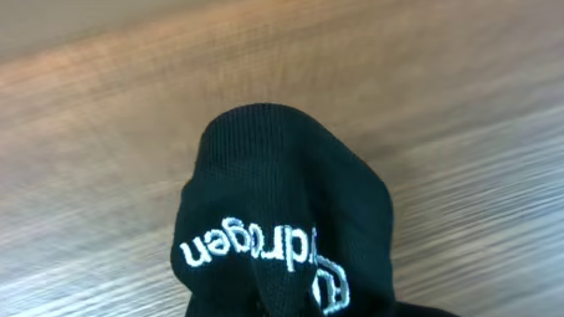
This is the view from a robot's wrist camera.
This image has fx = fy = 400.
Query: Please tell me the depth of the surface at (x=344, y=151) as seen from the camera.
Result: 10.8 cm
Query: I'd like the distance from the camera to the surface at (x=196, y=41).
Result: 18.7 cm
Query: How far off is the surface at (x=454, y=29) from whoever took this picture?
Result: 18.6 cm
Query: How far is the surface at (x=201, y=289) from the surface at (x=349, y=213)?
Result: 4.1 cm
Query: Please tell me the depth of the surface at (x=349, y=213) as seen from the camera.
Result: 10.3 cm
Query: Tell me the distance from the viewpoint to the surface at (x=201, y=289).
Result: 9.4 cm
